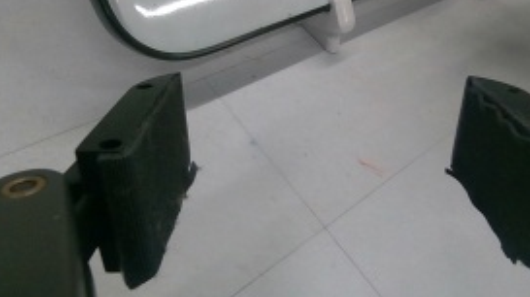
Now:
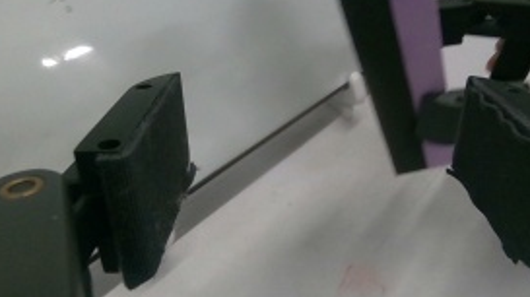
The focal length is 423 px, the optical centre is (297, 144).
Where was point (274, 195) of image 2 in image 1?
[421, 30]
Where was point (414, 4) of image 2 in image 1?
moved
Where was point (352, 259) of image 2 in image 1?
hidden
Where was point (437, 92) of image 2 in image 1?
moved
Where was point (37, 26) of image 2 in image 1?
out of view
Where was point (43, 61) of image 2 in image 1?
out of view
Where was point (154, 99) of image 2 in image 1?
on the gripper
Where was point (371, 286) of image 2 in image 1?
hidden
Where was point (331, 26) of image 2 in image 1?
out of view
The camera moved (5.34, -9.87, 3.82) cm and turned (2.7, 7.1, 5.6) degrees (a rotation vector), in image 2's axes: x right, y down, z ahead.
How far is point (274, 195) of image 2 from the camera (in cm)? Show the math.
In image 1: (421, 30)
Lens distortion: small
Corrected for the turn = (421, 30) rotated by (-2.7, -7.1, -5.6) degrees = (355, 45)
Parallax in y = 45 - 195 = -150 px
Pixels from centre = 45 - 144 = -99 px
Depth = (focal length * move down - pixels from centre * move ahead) / parallax = (423 * (-9.87) - (-99) * 3.82) / (-150) = (-4175.01 - (-378.18)) / (-150) = -3796.83 / (-150) = 25.3 cm
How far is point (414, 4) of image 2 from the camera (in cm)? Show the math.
In image 1: it moved, so can't triangulate
Depth ≈ 13.7 cm
